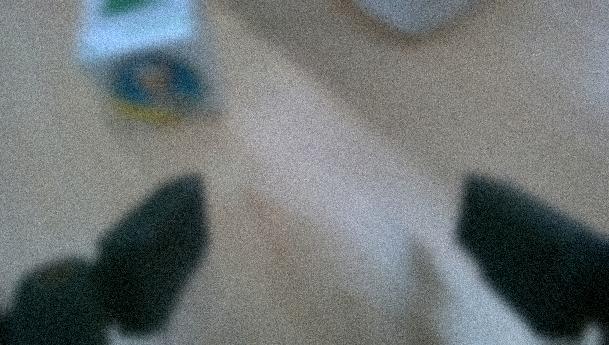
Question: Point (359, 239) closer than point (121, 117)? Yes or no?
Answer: yes

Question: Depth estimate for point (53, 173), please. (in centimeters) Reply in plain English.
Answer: The image puts point (53, 173) at a depth of 15.0 cm.

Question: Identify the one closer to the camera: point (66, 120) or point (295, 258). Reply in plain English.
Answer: Between point (66, 120) and point (295, 258), the one that comes first in depth is point (295, 258).

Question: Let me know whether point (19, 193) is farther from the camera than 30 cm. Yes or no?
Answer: no

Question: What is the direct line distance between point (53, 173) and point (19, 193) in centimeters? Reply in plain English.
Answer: As the crow flies, point (53, 173) to point (19, 193) is 1.7 cm.

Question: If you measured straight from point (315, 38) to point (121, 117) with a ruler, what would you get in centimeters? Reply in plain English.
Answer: Between point (315, 38) and point (121, 117), the distance is 11.4 cm.

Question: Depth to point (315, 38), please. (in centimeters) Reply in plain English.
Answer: In camera coordinates, point (315, 38) has a depth of 17.8 cm.

